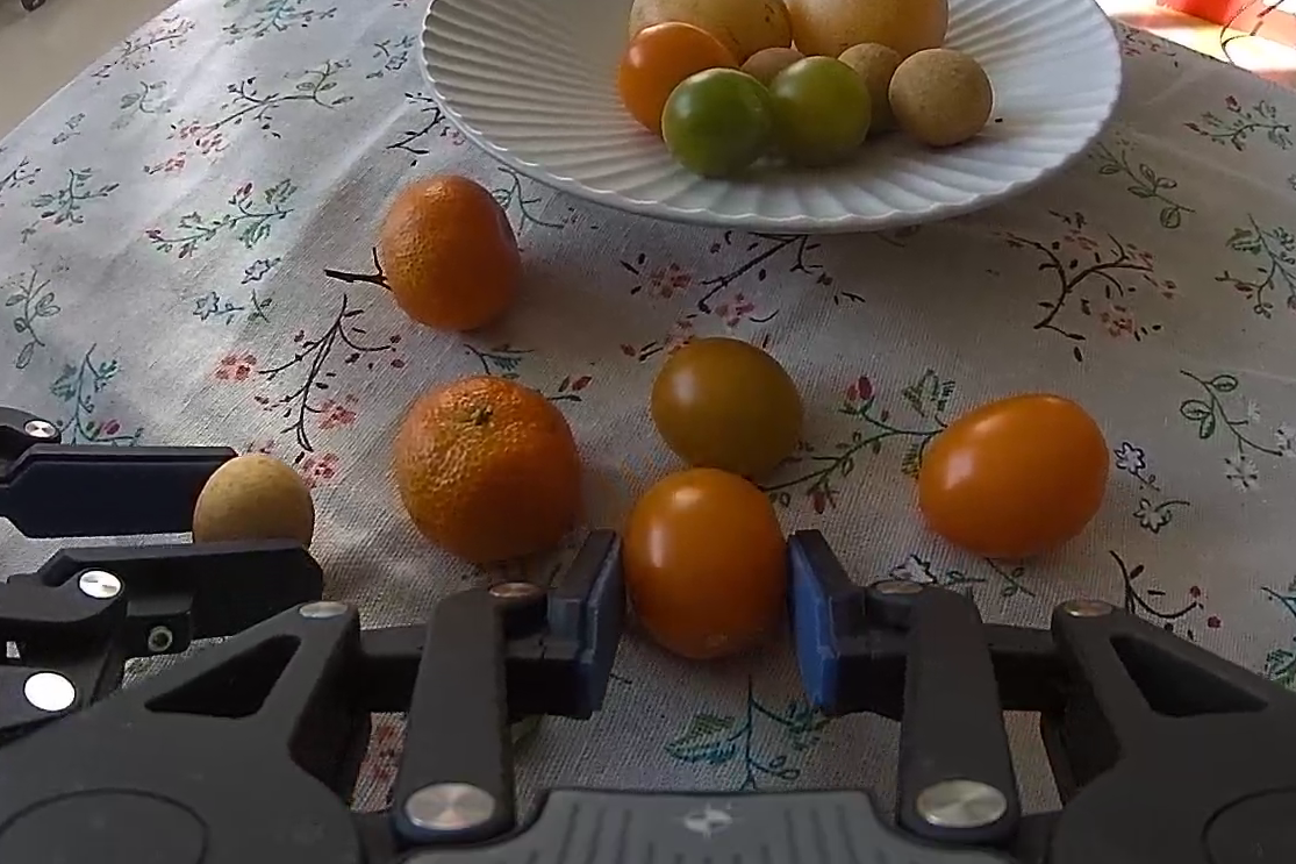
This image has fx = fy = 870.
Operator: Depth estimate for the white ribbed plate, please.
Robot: 23.9 cm.
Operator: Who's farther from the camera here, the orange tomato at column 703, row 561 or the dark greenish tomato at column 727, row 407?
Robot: The dark greenish tomato.
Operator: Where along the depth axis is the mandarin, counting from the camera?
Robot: 15.6 cm.
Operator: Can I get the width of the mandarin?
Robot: 3.6 cm.
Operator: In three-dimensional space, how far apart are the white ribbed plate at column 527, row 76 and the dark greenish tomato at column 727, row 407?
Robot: 12.6 cm.
